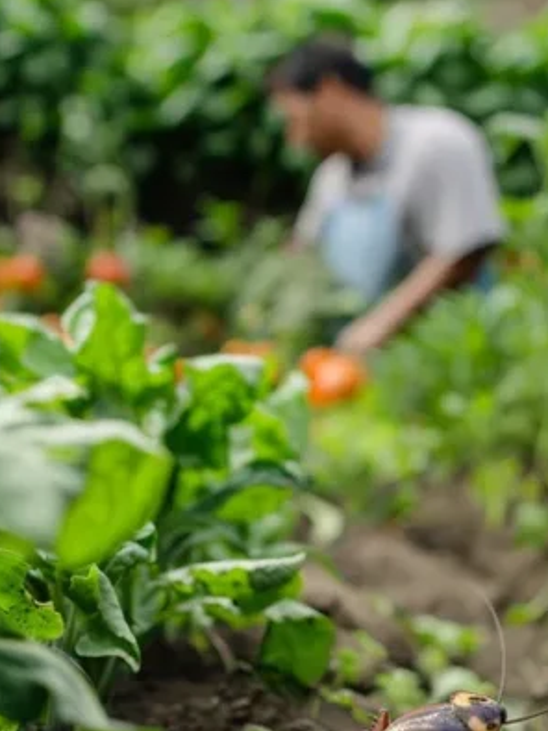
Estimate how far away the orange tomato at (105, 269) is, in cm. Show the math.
Endpoints: (85, 270), (130, 270)
True size ≈ 22.1 cm
Size in pixels = 130 − 85 = 45 px
Focal length ≈ 1290 px
Depth = focal length × true size ÷ size in pixels = 1290 × 22.1 ÷ 45 = 633.5 cm
